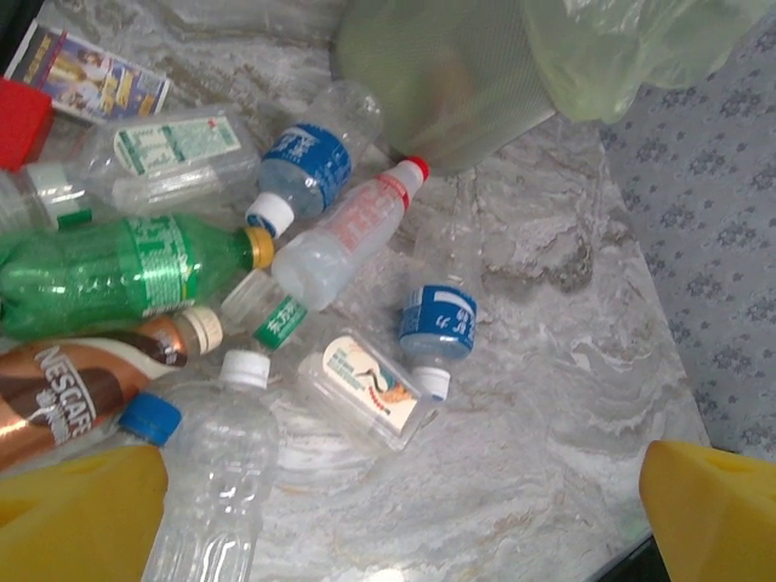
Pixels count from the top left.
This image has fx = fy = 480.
<question>Were the photo reflected across its horizontal midline, where would the red block seen at (26, 108) end up, right or left?</question>
<answer>left</answer>
<question>In standard image coordinates, where y grows downward, which of the green bottle seen at (130, 269) or the red block seen at (26, 108) has the larger y value?</question>
<answer>the green bottle</answer>
